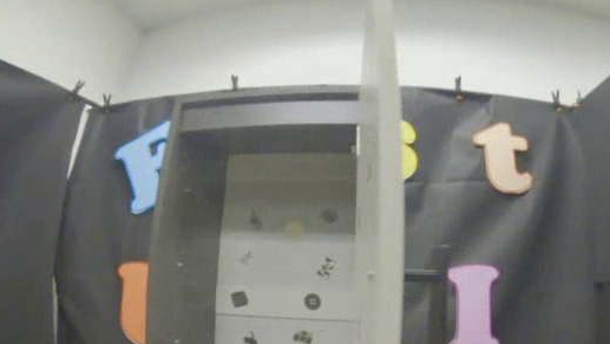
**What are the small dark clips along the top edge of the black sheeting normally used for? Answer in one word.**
Fastening

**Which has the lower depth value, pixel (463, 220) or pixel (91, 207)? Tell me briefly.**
Should be pixel (463, 220).

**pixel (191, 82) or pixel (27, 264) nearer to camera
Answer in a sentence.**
Pixel (27, 264) is closer.

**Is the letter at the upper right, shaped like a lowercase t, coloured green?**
No, it is orange or peach.

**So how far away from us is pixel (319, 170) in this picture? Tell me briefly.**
938 mm from the camera.

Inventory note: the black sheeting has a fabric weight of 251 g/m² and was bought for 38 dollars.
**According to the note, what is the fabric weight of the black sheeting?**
The black sheeting has a fabric weight of 251 g/m².

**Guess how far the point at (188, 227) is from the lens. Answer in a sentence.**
It's roughly 748 mm from the lens.

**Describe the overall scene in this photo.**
A grey, box-like cabinet stands open in the middle, with small dark shapes on a pale surface inside it. Behind it, black sheeting hangs in front of a white wall, with large colourful letters on it. Small dark clips are visible along the top of the sheeting.

